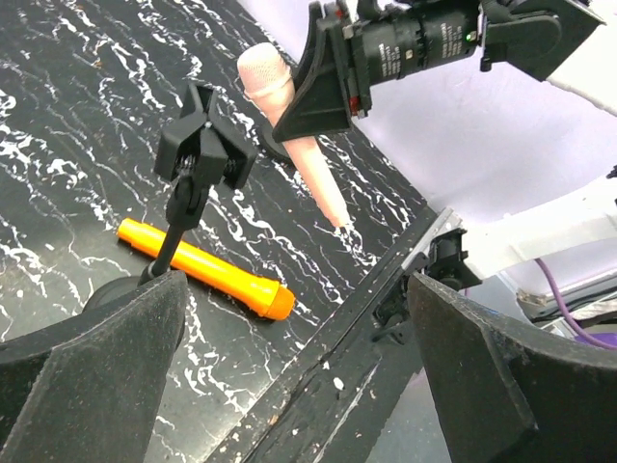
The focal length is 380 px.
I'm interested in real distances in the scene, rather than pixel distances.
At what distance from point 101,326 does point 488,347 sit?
90 millimetres

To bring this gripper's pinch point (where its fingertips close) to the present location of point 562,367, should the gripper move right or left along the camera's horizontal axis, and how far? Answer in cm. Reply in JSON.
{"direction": "right", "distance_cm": 4.6}

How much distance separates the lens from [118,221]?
477 mm

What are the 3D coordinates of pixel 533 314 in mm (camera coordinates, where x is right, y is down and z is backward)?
(500, 173, -805)

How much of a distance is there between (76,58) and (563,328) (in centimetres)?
105.3

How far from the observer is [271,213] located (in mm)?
604

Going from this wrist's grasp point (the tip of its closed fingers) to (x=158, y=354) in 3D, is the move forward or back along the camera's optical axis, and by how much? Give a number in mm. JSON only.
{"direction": "back", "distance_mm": 28}

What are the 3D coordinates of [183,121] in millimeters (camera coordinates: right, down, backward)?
(-61, -59, -196)

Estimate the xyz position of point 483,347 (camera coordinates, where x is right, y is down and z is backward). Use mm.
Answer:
(44, 27, -90)

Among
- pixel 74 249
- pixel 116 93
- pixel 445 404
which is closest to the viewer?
pixel 445 404

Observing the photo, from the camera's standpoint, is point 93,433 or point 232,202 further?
point 232,202

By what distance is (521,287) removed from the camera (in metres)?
0.844

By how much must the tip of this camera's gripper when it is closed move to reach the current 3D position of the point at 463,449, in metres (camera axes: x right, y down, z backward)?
(0.046, 0.040, 0.049)

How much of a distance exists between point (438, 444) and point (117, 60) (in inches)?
30.39

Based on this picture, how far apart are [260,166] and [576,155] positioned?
1.829 feet

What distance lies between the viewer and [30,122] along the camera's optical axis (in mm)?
486

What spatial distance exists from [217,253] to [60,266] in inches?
7.32

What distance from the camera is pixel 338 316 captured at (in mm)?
571

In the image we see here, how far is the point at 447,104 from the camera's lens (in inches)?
29.12

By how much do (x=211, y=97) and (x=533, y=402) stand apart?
213mm

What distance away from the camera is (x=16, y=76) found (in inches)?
20.04

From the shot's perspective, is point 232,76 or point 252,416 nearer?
point 252,416

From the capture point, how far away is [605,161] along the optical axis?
2.114 ft

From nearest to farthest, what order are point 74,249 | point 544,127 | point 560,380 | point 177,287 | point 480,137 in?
point 560,380 → point 177,287 → point 74,249 → point 544,127 → point 480,137

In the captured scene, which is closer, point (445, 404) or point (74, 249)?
point (445, 404)

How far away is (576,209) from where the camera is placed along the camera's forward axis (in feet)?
1.436

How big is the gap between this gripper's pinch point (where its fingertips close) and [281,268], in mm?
414
